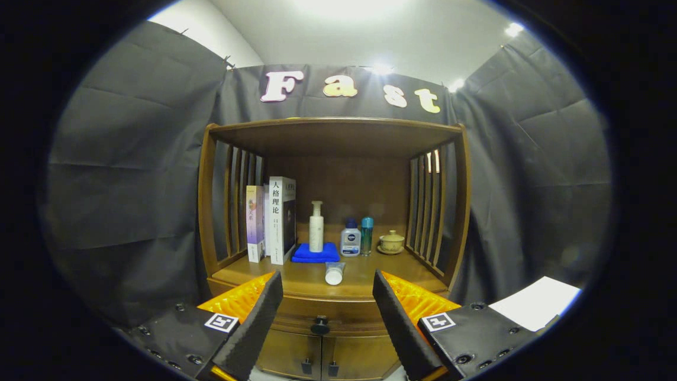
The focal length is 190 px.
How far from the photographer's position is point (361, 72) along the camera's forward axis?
46.53 inches

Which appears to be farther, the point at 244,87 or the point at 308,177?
the point at 244,87

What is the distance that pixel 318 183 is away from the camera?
0.69m

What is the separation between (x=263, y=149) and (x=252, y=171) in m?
0.10

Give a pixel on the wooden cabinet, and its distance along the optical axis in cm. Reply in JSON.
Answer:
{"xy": [208, 213], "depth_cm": 35.2}

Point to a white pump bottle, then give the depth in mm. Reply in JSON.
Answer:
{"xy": [316, 226], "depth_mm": 570}

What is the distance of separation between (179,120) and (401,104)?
140.7 cm

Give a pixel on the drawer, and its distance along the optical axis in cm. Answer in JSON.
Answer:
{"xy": [328, 311], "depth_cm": 31.4}

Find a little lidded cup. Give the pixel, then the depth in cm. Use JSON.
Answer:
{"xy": [391, 241], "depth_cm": 57.2}

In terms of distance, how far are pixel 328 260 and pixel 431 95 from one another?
1.49 m

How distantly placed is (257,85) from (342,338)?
5.187ft

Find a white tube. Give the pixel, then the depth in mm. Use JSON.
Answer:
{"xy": [334, 273], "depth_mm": 373}

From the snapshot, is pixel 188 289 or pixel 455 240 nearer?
pixel 455 240

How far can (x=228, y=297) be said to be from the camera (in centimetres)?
8.6

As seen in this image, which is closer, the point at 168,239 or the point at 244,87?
the point at 168,239

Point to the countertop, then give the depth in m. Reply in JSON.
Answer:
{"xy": [362, 275], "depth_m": 0.427}

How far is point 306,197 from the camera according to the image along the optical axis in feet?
2.24

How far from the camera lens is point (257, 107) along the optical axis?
1.09 meters

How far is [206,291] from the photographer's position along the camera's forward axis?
707 millimetres

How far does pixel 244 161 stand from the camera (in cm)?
53.3

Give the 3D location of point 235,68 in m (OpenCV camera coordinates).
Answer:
(-0.815, -1.153, 1.087)

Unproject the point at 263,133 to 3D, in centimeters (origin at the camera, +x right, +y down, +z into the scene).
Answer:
(-16.6, -14.8, 39.2)

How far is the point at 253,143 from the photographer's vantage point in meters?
0.47
